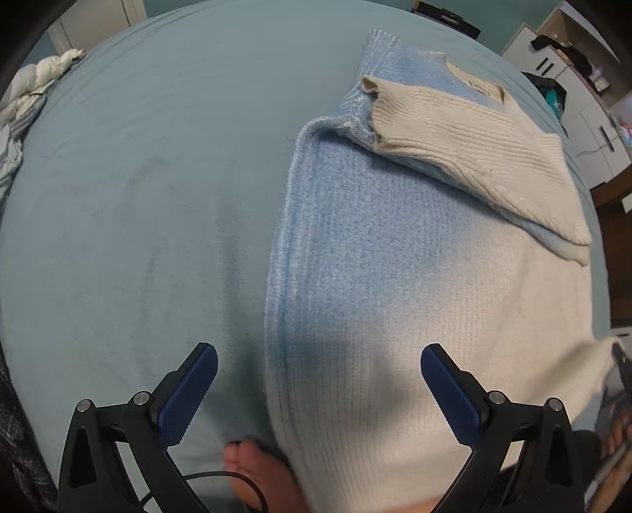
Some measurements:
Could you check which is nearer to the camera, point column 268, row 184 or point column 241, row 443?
Point column 241, row 443
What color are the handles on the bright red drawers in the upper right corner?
The drawers are white rather than red, and their handles are black.
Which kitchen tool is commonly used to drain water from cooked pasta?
A colander
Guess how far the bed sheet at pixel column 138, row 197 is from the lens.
7.6 inches
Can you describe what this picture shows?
A gripper with two dark fingers points toward a blue and cream knitted garment being folded on a bed, with a person's bare foot at the bottom and white drawers in the background.
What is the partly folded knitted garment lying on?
The knitted garment is lying on a bed covered with a plain blue-green sheet.
